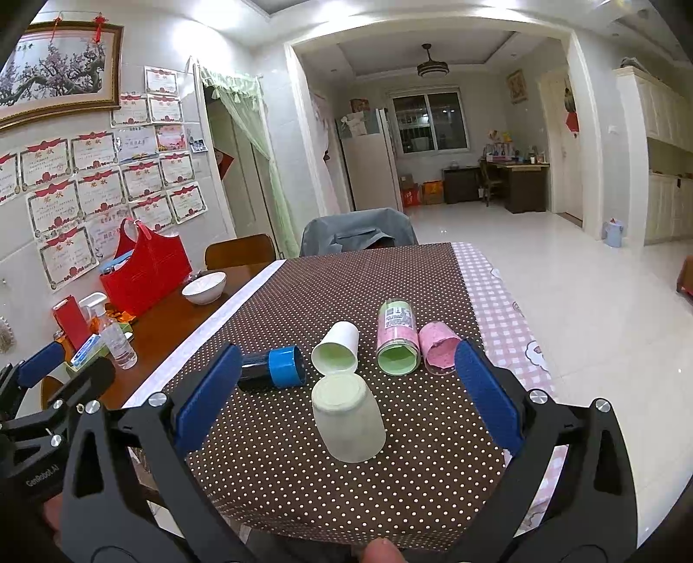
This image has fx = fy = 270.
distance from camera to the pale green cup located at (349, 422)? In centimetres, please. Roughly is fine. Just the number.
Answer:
24
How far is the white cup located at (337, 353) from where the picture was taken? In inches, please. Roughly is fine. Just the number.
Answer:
16
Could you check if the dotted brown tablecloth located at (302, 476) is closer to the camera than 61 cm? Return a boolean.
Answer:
true
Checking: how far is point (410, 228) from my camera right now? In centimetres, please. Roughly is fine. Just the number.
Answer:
113
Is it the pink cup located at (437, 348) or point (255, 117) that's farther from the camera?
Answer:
point (255, 117)
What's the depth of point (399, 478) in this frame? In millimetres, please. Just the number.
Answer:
228
